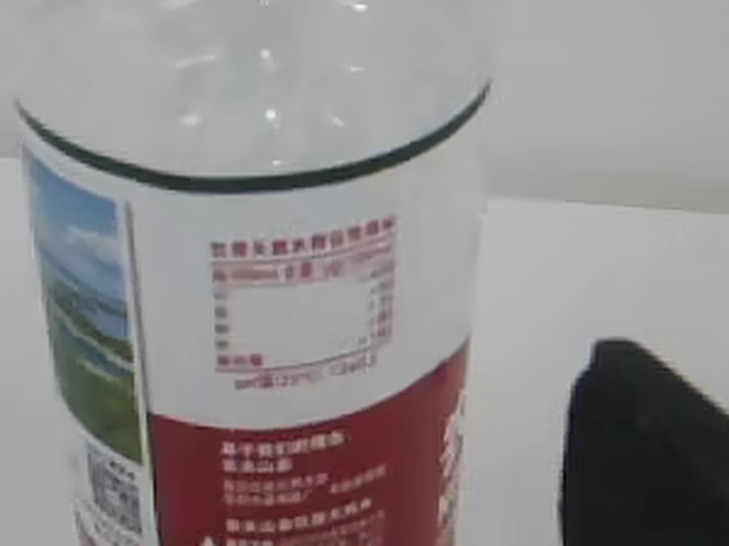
Operator: Pick the nearer of the surface at (647, 493) and the bottle @ (254, 327).
Robot: The surface at (647, 493).
Operator: How far into the scene is the surface at (403, 483), counting from the camera in cm? No need to be exact.
Robot: 17 cm.
Operator: Estimate depth: the surface at (76, 32). [cm] No need to be exact.
Robot: 35 cm.
Operator: Give an estimate of the distance between the surface at (76, 32) and the bottle @ (254, 327). [cm] No need to be exact.
Robot: 23 cm.
Operator: If you stretched a string from the surface at (62, 474) straight to the surface at (403, 483), how long would it be in cm? No need to be exact.
Robot: 12 cm.
Operator: camera to the surface at (62, 474) distance pls
[cm] No need to be exact.
Robot: 26 cm.
